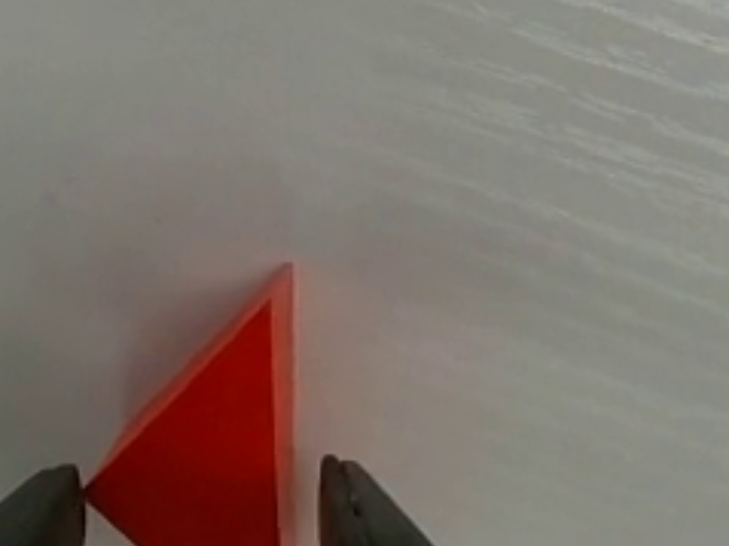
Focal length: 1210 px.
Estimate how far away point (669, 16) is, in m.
0.15
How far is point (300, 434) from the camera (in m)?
0.17
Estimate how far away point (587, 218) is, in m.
0.16
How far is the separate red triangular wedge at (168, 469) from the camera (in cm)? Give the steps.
Actual size ≈ 2.3 cm
Edges: (99, 469), (291, 469)
Size in pixels = 291 − 99 = 192 px
Depth = focal length × actual size ÷ size in pixels = 1210 × 2.3 ÷ 192 = 14.5 cm
